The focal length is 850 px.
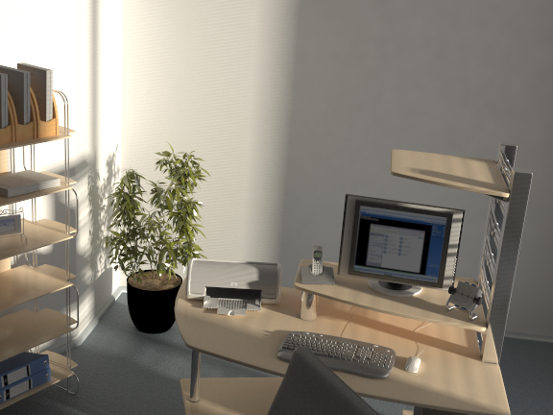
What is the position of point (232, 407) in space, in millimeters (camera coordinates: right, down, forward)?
(-200, 920, 3908)

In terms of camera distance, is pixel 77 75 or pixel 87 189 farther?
pixel 87 189

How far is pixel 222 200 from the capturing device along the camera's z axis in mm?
5469

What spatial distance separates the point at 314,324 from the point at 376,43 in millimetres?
2004

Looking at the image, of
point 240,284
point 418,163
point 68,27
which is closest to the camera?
point 418,163

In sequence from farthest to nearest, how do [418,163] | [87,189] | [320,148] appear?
[320,148] → [87,189] → [418,163]

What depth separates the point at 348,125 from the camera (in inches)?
205

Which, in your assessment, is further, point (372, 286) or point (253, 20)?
point (253, 20)

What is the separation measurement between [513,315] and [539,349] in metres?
0.27

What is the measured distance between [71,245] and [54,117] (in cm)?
101

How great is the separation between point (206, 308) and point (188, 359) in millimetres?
1145

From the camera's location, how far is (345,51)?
5.08 metres

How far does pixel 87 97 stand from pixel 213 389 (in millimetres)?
1781

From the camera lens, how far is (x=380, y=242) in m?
3.70

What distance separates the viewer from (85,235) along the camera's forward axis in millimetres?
4965

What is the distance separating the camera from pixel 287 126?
526 cm

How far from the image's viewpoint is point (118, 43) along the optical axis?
204 inches

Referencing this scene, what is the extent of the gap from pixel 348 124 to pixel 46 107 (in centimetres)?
194

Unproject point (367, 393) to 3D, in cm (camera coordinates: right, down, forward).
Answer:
(35, 71, 322)

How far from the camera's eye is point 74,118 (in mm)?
4589

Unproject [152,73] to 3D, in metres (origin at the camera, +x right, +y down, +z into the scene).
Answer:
(-0.76, -0.82, 5.29)

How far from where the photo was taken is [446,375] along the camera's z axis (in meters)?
3.40

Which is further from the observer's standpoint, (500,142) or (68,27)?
(68,27)
